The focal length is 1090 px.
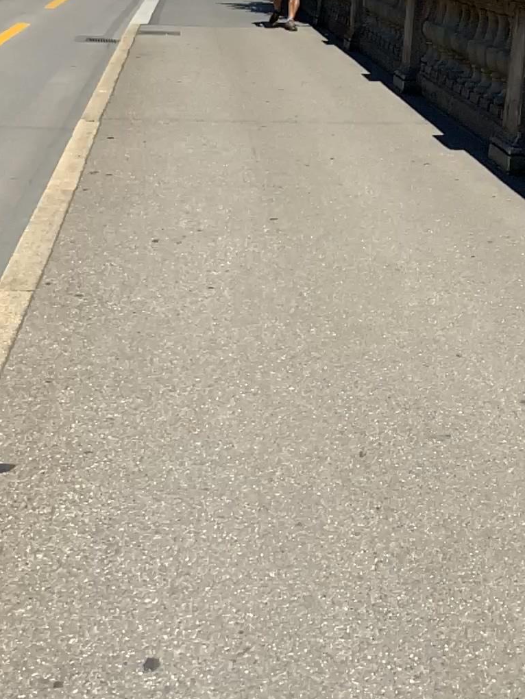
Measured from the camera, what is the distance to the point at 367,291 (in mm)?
4192

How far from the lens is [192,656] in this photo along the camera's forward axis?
2170 mm

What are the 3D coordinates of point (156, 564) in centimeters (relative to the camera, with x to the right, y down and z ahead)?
(-23, 48, 247)

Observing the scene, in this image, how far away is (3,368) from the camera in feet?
11.4

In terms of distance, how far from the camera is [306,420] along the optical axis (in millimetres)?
3179

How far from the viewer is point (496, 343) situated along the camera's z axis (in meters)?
3.75

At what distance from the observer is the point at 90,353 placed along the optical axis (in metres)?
3.60

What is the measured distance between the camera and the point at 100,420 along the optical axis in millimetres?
3153

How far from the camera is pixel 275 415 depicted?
3208 millimetres

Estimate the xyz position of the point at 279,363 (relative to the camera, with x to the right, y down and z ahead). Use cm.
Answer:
(6, 5, 356)

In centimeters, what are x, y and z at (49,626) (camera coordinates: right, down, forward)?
(-43, 56, 226)

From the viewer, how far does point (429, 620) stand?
2291 mm
